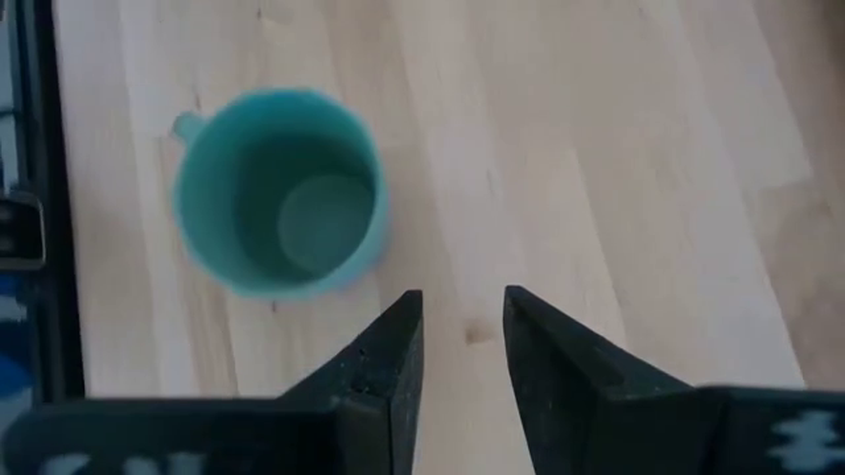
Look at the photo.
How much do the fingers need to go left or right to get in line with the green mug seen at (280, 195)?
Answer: About 4 in to the left.
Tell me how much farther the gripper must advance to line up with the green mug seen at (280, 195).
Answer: 6 in from the fingertips.
